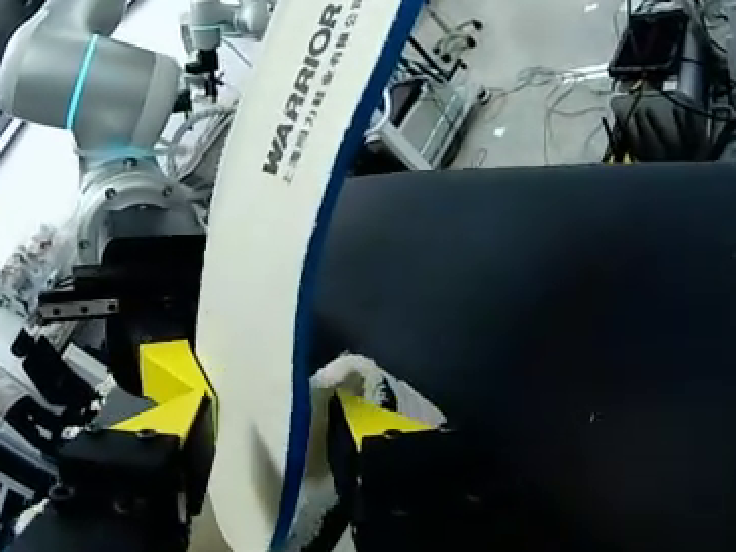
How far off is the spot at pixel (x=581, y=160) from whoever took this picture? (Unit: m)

About 1.26 metres.

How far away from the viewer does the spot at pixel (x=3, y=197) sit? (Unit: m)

About 3.13 metres.

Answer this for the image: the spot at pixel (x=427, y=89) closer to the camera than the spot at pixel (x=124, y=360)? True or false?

False.

